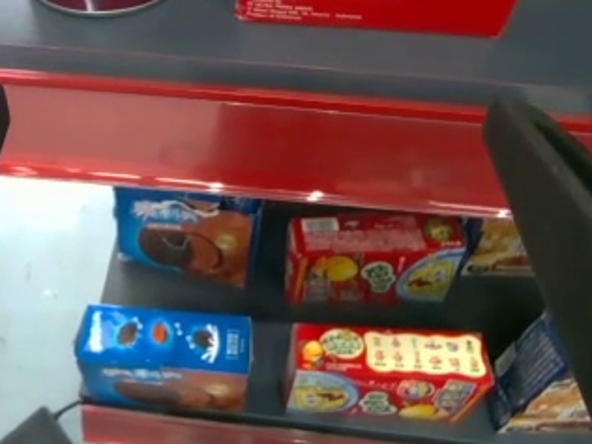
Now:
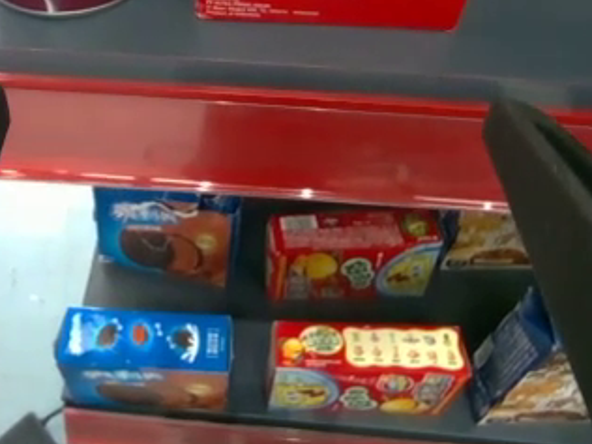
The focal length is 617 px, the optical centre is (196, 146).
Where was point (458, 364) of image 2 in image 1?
[480, 371]
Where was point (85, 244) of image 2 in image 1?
[102, 241]
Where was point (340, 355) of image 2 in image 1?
[360, 359]
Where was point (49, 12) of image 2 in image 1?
[88, 11]
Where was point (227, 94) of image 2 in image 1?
[269, 98]
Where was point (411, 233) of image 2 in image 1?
[433, 238]
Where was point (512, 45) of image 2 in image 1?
[559, 53]
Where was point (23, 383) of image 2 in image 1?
[36, 376]
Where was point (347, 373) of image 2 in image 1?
[367, 378]
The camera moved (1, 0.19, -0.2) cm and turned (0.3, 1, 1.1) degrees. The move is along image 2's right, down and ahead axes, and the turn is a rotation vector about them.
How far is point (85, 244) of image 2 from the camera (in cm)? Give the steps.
Same point in image 1: (102, 241)
Lens distortion: small
Corrected for the turn = (102, 241) rotated by (-0.3, -1, -1.1) degrees = (93, 246)
Disparity in x = 93 - 85 = 8 px, too small to triangulate
Depth by eye: about 115.6 cm
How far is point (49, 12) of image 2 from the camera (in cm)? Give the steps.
Same point in image 1: (88, 11)
Lens distortion: small
Corrected for the turn = (88, 11) rotated by (-0.3, -1, -1.1) degrees = (74, 16)
Disparity in x = 74 - 49 = 25 px
Pixels from centre = 74 - 196 = -122 px
Depth = (focal length * move right - pixels from centre * move ahead) / disparity = (617 * 1 - (-122) * (-0.2)) / 25 = (617 - 24.4) / 25 = 592.6 / 25 = 23.7 cm
